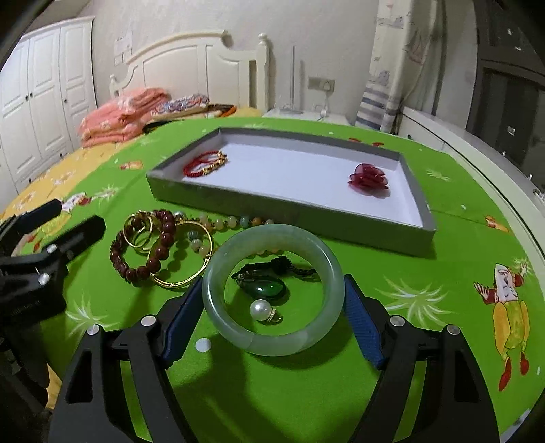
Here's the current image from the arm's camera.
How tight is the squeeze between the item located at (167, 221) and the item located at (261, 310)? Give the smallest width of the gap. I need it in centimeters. approx. 7.4 centimeters
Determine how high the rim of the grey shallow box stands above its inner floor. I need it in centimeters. approx. 3.0 centimeters
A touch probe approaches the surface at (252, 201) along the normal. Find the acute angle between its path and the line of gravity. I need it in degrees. approx. 89°
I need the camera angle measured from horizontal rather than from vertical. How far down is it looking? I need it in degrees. approx. 42°
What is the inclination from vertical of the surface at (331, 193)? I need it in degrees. approx. 89°
